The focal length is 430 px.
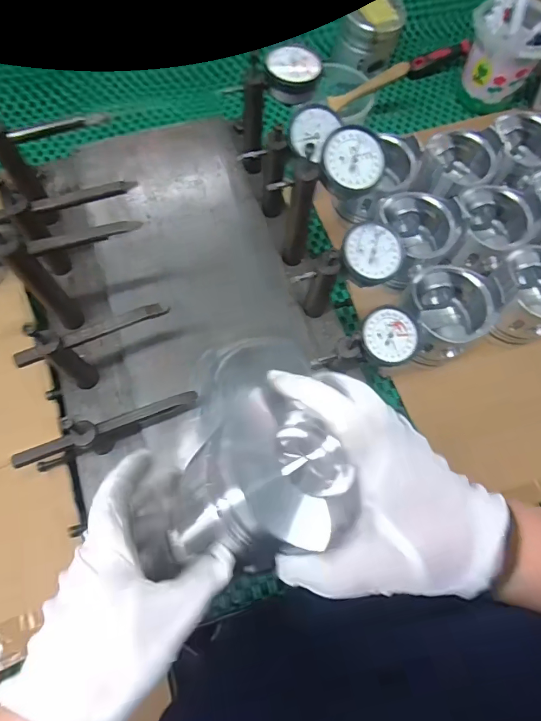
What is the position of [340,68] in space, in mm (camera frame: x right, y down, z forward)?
(124, -521, 770)

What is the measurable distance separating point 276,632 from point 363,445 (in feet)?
0.499

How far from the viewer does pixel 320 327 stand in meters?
0.452

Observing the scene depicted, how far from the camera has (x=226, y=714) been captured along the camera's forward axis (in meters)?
0.260

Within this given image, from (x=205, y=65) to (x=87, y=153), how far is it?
24.0 cm

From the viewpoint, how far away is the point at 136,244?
0.470 metres

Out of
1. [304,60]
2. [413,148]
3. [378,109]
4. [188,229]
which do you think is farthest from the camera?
[378,109]

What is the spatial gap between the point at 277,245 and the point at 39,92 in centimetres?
40.3

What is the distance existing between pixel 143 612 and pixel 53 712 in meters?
0.053

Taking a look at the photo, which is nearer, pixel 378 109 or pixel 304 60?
pixel 304 60

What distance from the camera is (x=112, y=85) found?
588 millimetres

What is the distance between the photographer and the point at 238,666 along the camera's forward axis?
274 millimetres

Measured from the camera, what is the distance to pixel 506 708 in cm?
24.4

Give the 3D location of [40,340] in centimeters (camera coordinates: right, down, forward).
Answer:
(-17.5, -1.5, 32.9)

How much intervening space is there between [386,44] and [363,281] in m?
0.588

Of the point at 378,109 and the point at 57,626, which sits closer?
the point at 57,626

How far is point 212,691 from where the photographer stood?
0.263 metres

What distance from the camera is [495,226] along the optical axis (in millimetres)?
632

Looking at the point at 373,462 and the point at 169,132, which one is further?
the point at 169,132

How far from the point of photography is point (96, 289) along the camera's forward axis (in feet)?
1.488

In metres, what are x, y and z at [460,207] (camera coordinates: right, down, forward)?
(0.240, -0.193, 0.546)

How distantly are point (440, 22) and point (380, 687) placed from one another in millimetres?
1028

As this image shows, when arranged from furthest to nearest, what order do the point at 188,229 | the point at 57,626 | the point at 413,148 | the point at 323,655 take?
the point at 413,148 → the point at 188,229 → the point at 323,655 → the point at 57,626
